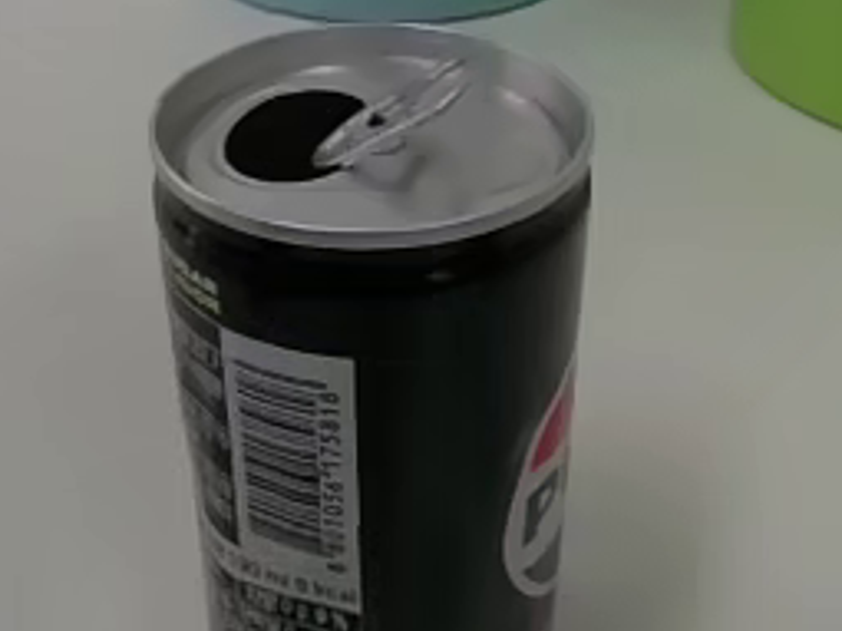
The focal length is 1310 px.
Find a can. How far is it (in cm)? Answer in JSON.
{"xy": [371, 424], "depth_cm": 14.3}
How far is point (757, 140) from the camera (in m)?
0.366
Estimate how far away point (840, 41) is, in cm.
35.8
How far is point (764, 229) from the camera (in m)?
0.326
